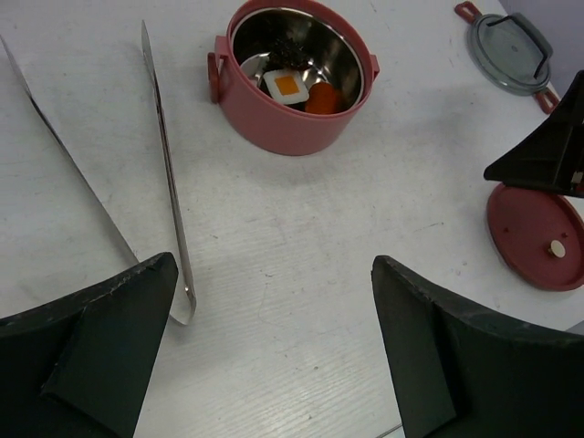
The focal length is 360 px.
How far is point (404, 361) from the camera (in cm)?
10.9
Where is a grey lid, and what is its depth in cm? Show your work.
Position in the image: (509, 50)
Opposite edges: (477, 18), (545, 86)
Apparent span = √((545 − 477)² + (86 − 18)²) = 96 px
Physical span ≈ 14.2 cm
Distance = focal length × physical span / apparent span = 360 × 14.2 / 96 = 53.2 cm
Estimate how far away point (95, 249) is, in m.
0.281
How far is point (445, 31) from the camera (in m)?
0.525
